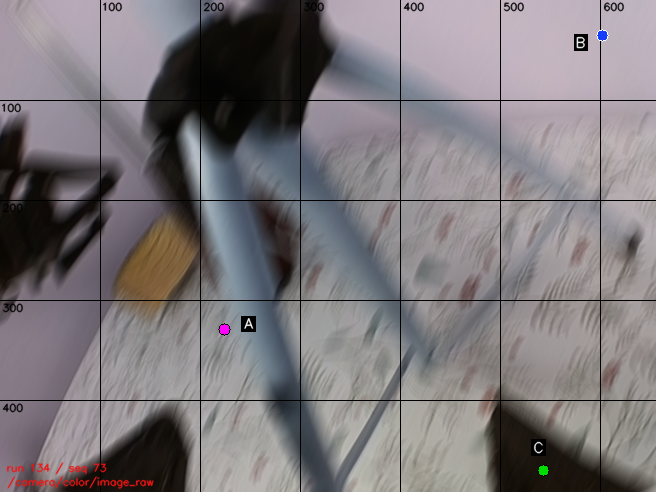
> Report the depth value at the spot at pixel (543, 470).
0.062 meters
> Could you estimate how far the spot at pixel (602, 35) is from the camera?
0.258 meters
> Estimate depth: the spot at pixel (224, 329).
0.414 meters
